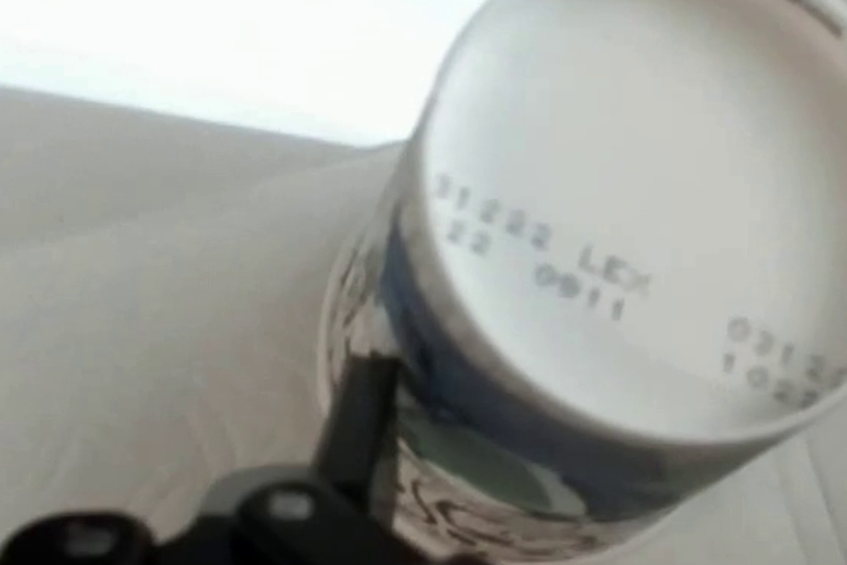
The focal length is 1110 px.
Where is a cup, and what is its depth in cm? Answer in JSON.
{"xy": [635, 266], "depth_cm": 12.3}
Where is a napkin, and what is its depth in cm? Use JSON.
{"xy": [82, 372], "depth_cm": 23.3}
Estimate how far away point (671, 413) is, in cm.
11.9
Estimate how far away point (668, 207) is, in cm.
12.5
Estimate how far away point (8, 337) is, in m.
0.233
